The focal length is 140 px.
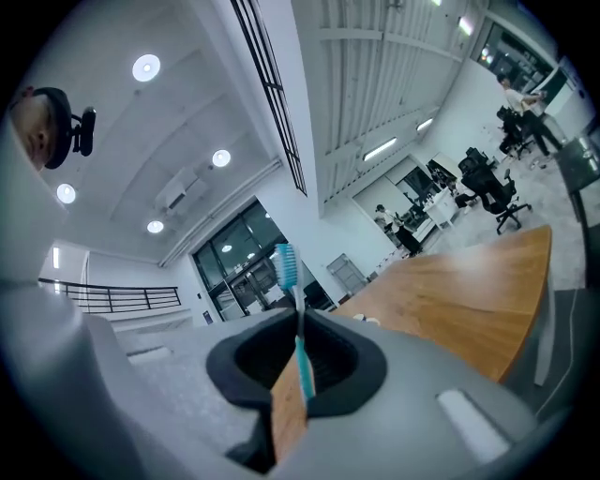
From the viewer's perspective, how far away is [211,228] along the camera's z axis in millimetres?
4639

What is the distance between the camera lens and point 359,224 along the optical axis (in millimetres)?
3986

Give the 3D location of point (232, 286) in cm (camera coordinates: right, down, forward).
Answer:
(-236.9, 166.3, 452.0)

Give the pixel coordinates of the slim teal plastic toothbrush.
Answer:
(301, 361)

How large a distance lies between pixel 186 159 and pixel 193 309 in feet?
17.082

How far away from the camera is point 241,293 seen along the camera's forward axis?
4.427m

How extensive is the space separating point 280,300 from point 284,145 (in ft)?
14.140

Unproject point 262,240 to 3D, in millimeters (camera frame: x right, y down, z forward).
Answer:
(-1301, 56, 4750)

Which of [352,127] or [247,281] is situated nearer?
[352,127]

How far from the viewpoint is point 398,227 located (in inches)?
135.08

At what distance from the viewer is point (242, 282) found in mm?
4514

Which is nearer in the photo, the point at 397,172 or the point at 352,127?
the point at 352,127

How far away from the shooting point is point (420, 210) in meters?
3.835

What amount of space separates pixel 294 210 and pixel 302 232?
76.3 cm

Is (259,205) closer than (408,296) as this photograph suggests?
No

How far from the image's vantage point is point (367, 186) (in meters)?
4.297

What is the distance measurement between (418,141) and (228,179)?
25.097 ft

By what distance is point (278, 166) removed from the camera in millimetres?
4767
